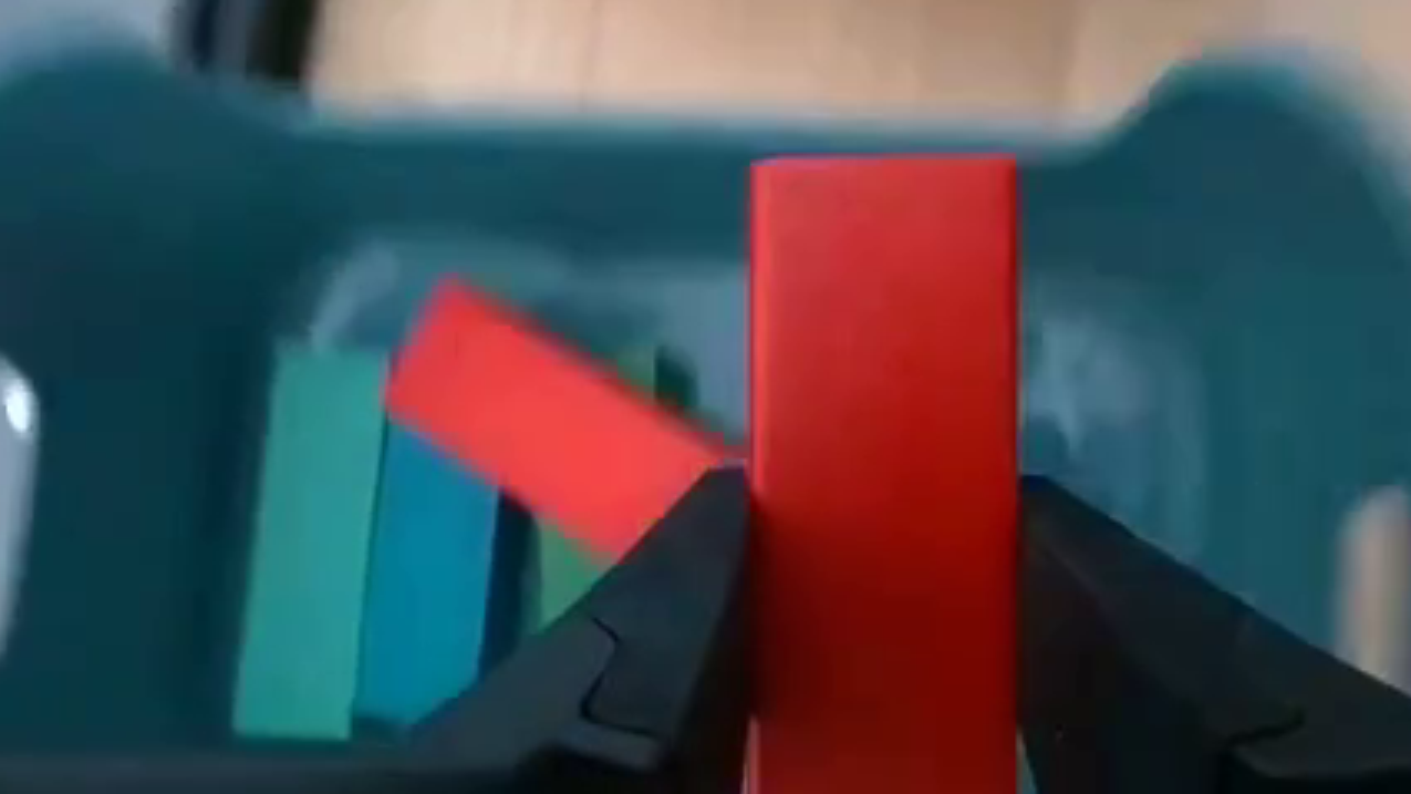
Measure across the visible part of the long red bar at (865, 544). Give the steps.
True span ≈ 2.2 cm
Endpoints: (755, 544), (1017, 544)
Apparent span = 1017 − 755 = 262 px
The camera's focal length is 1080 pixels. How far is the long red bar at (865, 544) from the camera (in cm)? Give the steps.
Distance from the camera = focal length × true span ÷ apparent span = 1080 × 2.2 ÷ 262 = 9.1 cm
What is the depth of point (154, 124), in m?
0.17
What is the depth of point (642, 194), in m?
0.19
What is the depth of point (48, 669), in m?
0.17
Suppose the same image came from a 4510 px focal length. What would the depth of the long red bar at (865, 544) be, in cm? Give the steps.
Distance from the camera = focal length × true span ÷ apparent span = 4510 × 2.2 ÷ 262 = 37.9 cm
